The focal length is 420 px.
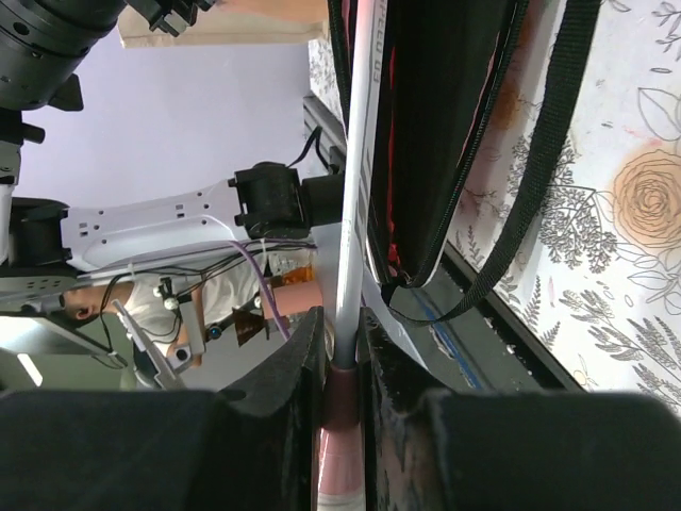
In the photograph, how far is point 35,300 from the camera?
0.75 meters

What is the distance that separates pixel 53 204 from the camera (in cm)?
44.4

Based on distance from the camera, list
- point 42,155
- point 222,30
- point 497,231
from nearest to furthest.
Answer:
1. point 497,231
2. point 222,30
3. point 42,155

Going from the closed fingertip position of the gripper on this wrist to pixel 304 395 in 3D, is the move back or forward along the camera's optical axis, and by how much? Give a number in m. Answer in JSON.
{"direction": "back", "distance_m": 0.075}

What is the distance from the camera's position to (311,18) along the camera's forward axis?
0.40 m

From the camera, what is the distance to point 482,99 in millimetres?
211

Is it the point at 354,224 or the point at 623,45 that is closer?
the point at 354,224

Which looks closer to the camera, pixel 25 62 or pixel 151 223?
pixel 25 62

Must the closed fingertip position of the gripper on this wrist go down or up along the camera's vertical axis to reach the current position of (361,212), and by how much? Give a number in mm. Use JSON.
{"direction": "up", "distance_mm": 33}

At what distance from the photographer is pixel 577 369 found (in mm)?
223

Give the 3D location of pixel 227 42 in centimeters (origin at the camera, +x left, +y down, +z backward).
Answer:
(14.3, -26.6, -50.4)

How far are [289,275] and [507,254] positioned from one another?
79.1 centimetres

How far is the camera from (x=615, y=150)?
17.7 cm

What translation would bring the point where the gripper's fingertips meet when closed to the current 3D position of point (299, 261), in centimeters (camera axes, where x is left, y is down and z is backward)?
(10.6, -1.6, -84.5)

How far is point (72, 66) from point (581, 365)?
0.32 metres

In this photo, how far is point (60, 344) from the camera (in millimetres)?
770

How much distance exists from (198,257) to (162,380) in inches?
10.50

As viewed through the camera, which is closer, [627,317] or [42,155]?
[627,317]

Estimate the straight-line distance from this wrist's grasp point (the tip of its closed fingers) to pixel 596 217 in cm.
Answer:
13.3

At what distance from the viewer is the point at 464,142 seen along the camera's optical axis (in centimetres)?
22.4

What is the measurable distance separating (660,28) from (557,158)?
67 millimetres

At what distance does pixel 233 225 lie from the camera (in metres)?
0.47

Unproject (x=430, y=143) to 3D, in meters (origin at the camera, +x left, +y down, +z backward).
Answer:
(-0.050, -0.069, -0.245)

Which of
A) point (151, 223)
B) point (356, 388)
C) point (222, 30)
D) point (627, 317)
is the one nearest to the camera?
point (356, 388)

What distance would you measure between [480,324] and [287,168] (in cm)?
29.8

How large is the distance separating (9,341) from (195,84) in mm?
565

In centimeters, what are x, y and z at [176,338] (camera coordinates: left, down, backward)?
(37.0, 17.1, -91.1)
